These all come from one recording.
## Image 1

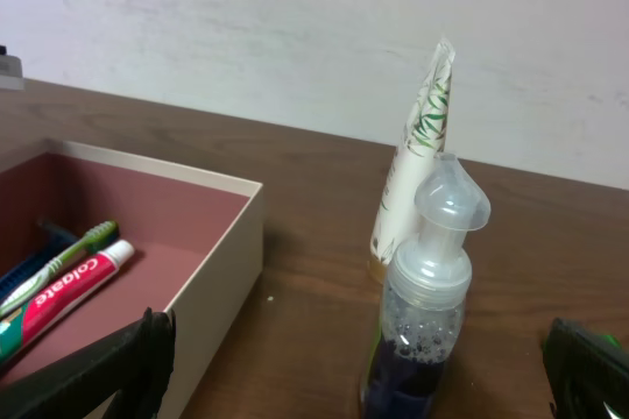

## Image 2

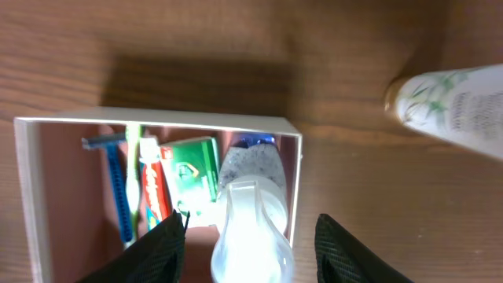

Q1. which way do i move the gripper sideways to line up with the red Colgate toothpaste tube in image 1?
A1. left

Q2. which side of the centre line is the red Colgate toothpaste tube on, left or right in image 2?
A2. left

